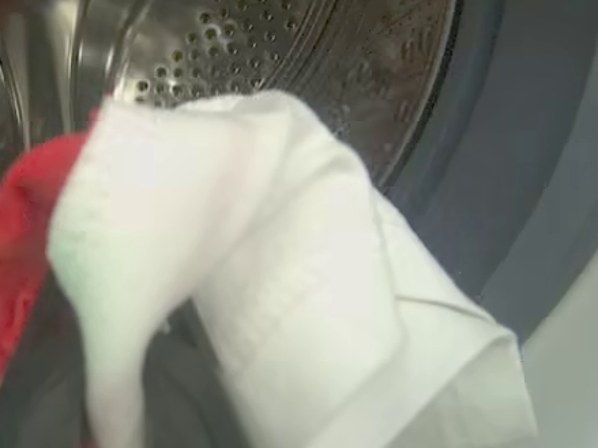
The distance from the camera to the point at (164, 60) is 51 cm.
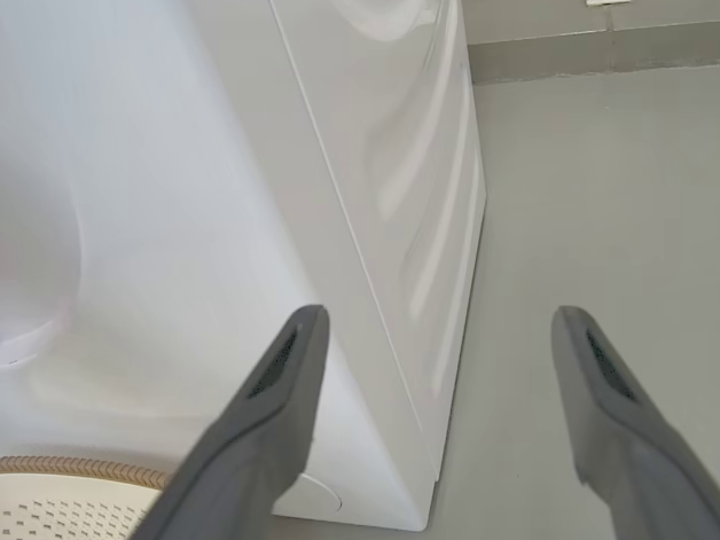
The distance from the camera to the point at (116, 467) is 43 cm.
